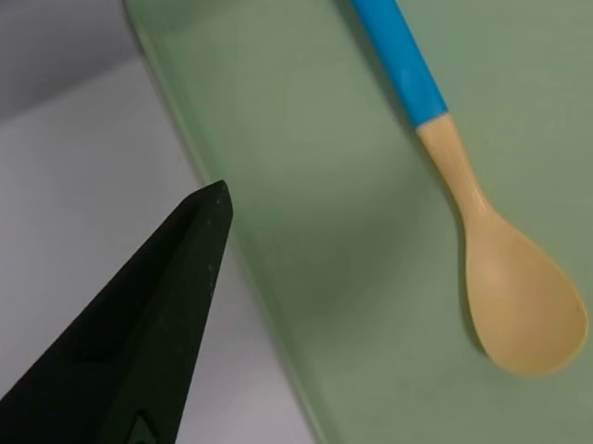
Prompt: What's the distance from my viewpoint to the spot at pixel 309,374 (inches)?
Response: 8.7 inches

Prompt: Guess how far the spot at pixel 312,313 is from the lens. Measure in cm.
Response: 21.9 centimetres

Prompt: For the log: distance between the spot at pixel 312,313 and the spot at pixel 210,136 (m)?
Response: 0.081 metres

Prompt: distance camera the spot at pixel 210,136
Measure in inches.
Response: 8.8 inches

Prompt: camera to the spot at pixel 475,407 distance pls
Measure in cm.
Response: 20.7 centimetres

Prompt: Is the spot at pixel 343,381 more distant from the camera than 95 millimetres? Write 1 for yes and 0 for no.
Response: 1

